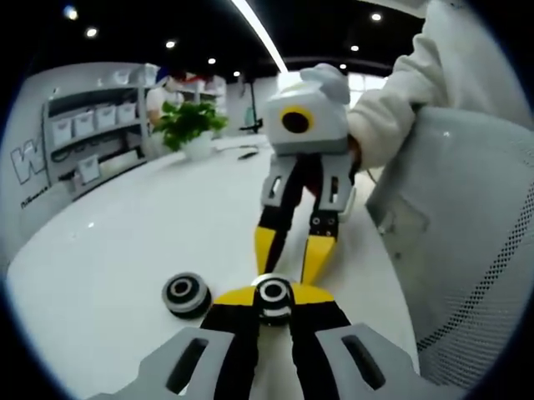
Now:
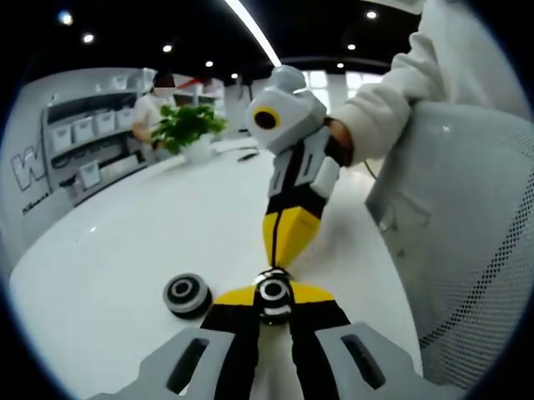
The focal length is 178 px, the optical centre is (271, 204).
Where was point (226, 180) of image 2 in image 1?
[226, 178]
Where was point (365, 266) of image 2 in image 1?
[365, 268]
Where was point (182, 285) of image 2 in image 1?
[181, 284]
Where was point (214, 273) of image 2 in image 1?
[212, 272]
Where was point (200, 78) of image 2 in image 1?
[202, 75]
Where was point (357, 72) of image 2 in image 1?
[359, 73]
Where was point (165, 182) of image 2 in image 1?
[165, 178]
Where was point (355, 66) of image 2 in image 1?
[357, 67]
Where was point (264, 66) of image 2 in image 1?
[265, 64]
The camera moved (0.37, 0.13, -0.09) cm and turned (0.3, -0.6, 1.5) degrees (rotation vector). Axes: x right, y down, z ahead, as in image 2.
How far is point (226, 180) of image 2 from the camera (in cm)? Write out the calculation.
In image 1: (226, 178)
Lens distortion: small
Corrected for the turn = (226, 178) rotated by (-0.3, 0.6, -1.5) degrees = (227, 180)
Disparity in x = 227 − 226 = 1 px, too small to triangulate
Estimated depth ≈ 44.3 cm
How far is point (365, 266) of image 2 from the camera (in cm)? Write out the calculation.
In image 1: (365, 268)
Lens distortion: too large to triangulate
Estimated depth ≈ 15.1 cm
